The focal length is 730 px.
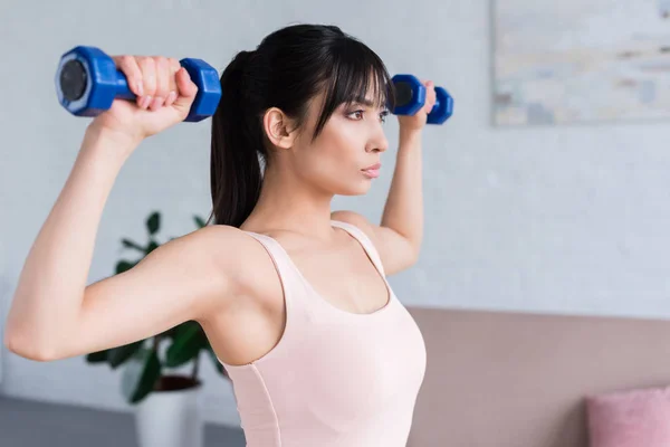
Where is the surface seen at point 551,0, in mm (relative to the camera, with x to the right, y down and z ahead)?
(705, -727, 2383)

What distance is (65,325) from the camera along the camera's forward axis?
0.70 m

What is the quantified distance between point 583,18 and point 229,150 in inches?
63.8

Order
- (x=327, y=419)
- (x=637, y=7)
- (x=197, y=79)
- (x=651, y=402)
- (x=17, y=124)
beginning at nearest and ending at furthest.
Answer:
(x=197, y=79) < (x=327, y=419) < (x=651, y=402) < (x=637, y=7) < (x=17, y=124)

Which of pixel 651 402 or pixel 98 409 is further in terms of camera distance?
pixel 98 409

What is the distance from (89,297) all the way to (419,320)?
1483 millimetres

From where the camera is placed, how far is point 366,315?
1.04 m

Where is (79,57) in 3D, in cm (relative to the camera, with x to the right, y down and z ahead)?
(-25, -16, 71)

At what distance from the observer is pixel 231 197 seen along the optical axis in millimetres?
1178

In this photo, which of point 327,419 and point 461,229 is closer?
point 327,419

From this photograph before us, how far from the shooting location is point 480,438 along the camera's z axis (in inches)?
76.9

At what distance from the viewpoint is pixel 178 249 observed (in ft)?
2.82

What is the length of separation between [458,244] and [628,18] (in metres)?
0.92

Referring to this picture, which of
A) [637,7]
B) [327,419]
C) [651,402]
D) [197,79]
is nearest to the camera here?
[197,79]

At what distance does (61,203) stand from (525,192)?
2014mm

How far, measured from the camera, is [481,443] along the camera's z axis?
195 cm

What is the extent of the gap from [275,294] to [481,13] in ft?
6.00

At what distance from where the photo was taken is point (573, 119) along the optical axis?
2.39m

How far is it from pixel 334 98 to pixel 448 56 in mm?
1629

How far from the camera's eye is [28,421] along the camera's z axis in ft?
11.2

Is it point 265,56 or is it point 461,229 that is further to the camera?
point 461,229

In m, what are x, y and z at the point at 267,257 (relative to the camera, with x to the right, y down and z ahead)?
(-0.09, 0.05, 0.99)

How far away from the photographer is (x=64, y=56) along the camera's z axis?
2.34ft
